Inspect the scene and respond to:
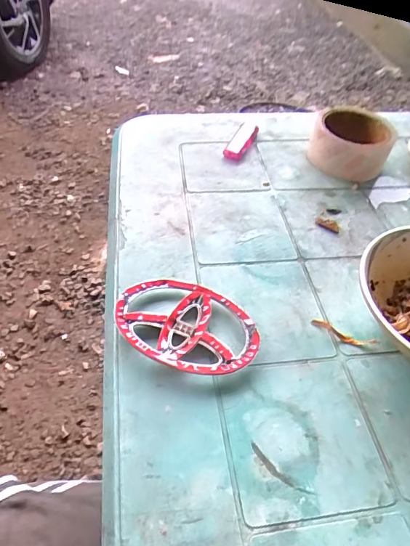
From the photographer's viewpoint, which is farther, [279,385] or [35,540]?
[35,540]

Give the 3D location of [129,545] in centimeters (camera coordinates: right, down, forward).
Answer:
(-4.4, 15.8, 23.7)

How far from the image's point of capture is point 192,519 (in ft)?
0.81

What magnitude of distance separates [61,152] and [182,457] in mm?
1684

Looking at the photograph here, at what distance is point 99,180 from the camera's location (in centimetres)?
161.2

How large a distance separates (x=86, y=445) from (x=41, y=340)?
326mm

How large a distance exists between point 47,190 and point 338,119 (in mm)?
1252

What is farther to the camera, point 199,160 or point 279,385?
point 199,160

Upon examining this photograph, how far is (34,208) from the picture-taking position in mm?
1461

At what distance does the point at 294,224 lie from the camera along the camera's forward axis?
1.423 ft

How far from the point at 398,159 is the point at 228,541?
49.4 cm

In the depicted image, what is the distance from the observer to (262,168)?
1.646 ft

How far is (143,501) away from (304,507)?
0.330ft

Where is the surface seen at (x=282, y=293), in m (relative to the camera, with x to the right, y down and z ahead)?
(0.070, 0.019, 0.371)

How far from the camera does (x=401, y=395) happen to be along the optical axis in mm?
312

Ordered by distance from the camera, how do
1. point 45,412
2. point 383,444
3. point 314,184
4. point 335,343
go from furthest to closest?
point 45,412 → point 314,184 → point 335,343 → point 383,444

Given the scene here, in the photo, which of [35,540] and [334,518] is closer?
[334,518]

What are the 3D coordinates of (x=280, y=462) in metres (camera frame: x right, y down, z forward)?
(0.051, 0.127, 0.273)

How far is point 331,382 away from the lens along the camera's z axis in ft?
1.04

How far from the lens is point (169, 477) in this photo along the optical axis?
261 mm

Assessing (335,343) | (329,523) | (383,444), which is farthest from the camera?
(335,343)

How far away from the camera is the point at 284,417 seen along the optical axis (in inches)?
11.59

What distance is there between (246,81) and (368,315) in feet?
8.32
